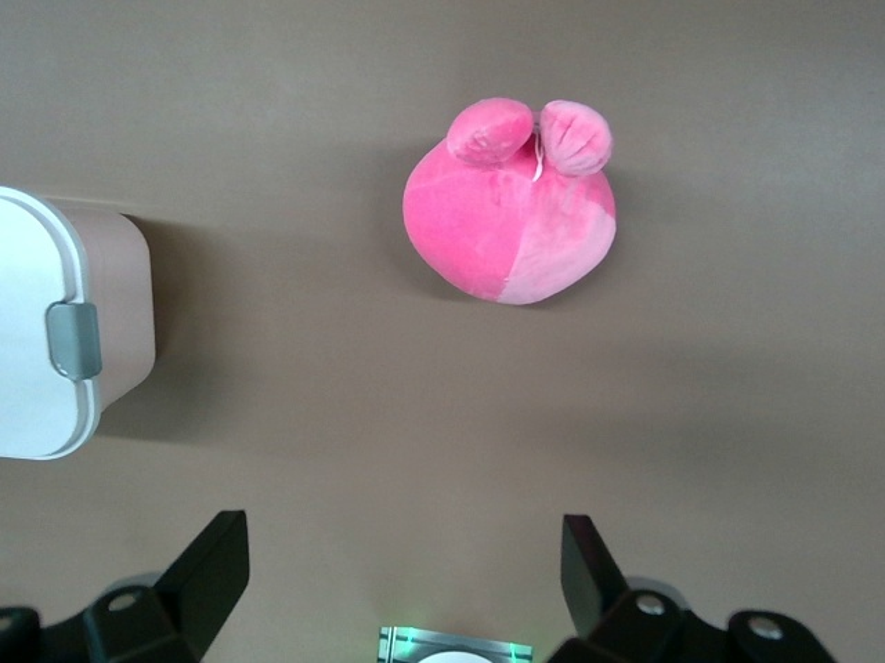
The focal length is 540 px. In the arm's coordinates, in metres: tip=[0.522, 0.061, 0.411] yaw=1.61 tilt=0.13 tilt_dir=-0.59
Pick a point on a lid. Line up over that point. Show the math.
Lid: at (50, 408)
Going straight down, the gripper lands at: (461, 304)
Offset right in the image ≈ -0.347 m
Offset up in the image ≈ -0.063 m
Image right, in the arm's axes = (cos(yaw), sin(yaw)) = (cos(1.61), sin(1.61)) = (-0.039, 0.999)
Image up, in the arm's axes = (-sin(yaw), cos(yaw)) = (-0.999, -0.039)
Move = offset right * image right + offset up * image up = -0.347 * (-0.039, 0.999) + (-0.063) * (-0.999, -0.039) = (0.076, -0.344) m
Goal = tip + move = (0.522, 0.061) + (0.076, -0.344) = (0.598, -0.283) m
Distance to move = sqrt(0.076^2 + (-0.344)^2) = 0.352 m
Lined up to begin with (within 0.02 m)? 0.352 >= 0.02, so no
